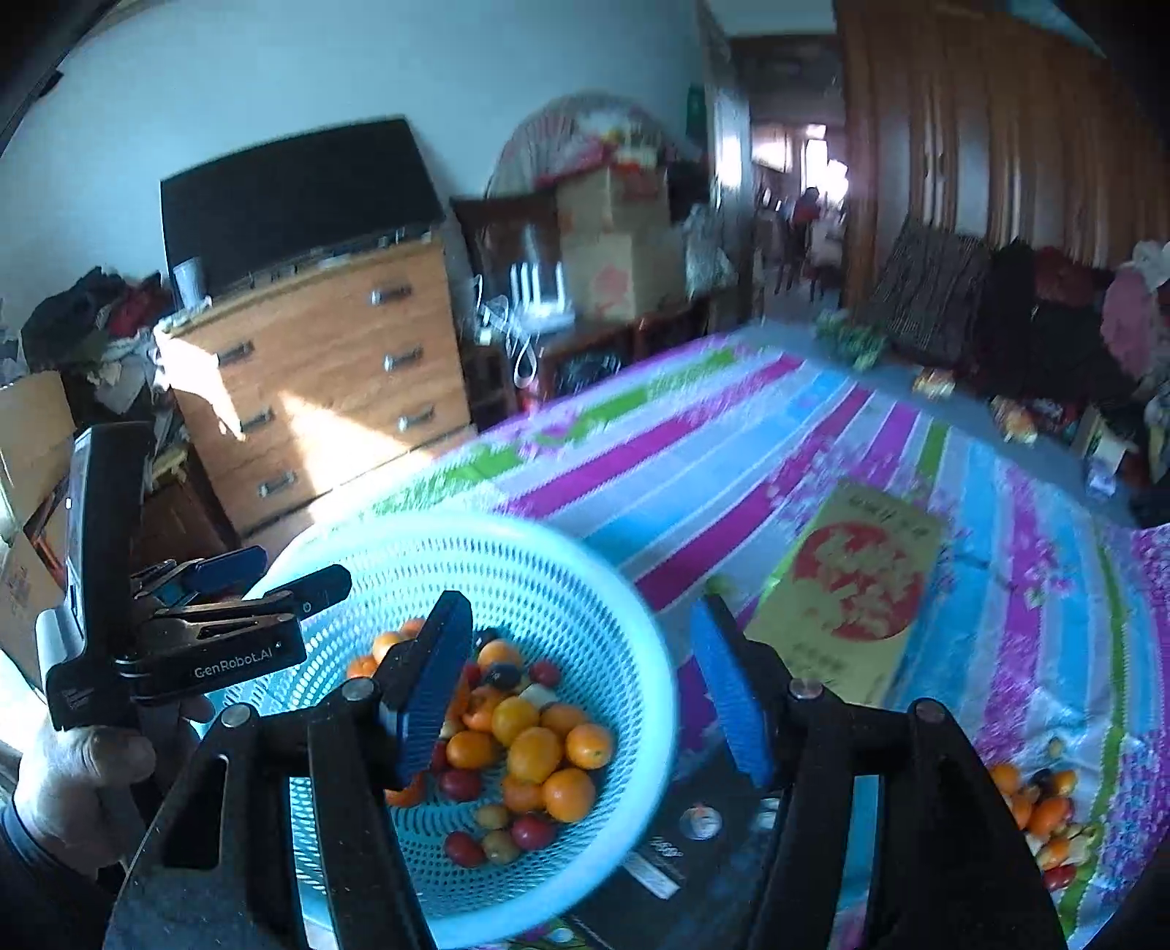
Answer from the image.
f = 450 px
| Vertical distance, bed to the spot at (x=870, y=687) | 10.5 cm. |
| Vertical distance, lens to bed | 36.5 cm. |
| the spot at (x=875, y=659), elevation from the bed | 10.9 cm. |
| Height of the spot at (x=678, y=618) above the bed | 0.0 cm. |
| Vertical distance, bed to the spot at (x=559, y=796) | 6.2 cm. |
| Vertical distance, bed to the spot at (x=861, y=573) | 11.9 cm. |
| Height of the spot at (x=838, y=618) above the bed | 10.9 cm. |
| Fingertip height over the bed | 25.7 cm. |
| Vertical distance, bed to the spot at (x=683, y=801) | 9.7 cm. |
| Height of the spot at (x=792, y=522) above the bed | 0.0 cm. |
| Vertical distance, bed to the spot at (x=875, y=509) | 13.3 cm. |
